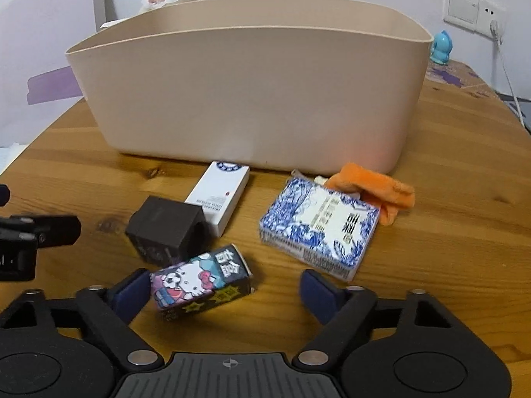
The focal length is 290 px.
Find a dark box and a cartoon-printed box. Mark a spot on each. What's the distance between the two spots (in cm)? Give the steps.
Dark box: at (168, 231), depth: about 16.2 cm
Cartoon-printed box: at (215, 278), depth: about 14.6 cm
Offset across the image: about 3.6 cm
Depth offset = 16.2 - 14.6 = 1.6 cm
Straight-line distance = sqrt(offset across the image^2 + depth offset^2) = sqrt(3.6^2 + 1.6^2) = 3.9 cm
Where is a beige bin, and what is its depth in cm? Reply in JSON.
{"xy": [310, 84], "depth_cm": 15.6}
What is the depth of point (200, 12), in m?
0.31
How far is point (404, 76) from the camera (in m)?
0.13
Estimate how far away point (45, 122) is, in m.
0.80
